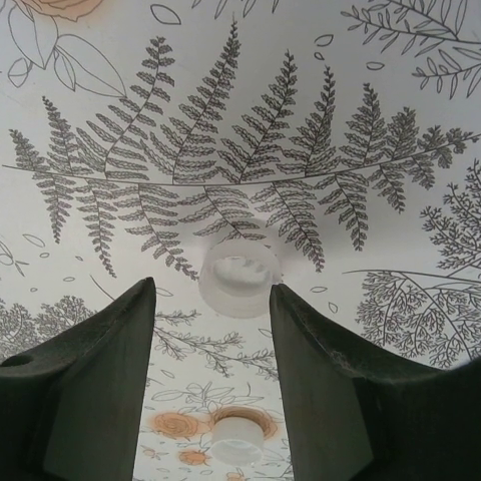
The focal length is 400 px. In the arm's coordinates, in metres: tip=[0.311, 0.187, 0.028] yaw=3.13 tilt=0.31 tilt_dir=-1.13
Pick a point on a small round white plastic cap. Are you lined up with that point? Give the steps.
Small round white plastic cap: pixel (237, 436)
Going straight down, the gripper lands at: (218, 262)
Error right in the picture ≈ 0.012 m
Error up in the picture ≈ -0.116 m
Picture right, in the arm's axes = (cos(yaw), sin(yaw)) = (cos(3.13), sin(3.13)) = (-1.000, 0.012)
Picture up, in the arm's axes = (-sin(yaw), cos(yaw)) = (-0.012, -1.000)
Move = error right × picture right + error up × picture up = 0.012 × (-1.000, 0.012) + (-0.116) × (-0.012, -1.000) = (-0.011, 0.116) m
Goal = tip + move = (0.311, 0.187) + (-0.011, 0.116) = (0.300, 0.303) m
Distance to move = √((-0.011)² + 0.116²) = 0.117 m
Lined up (within 0.02 m)? 0.117 ≥ 0.02, so no
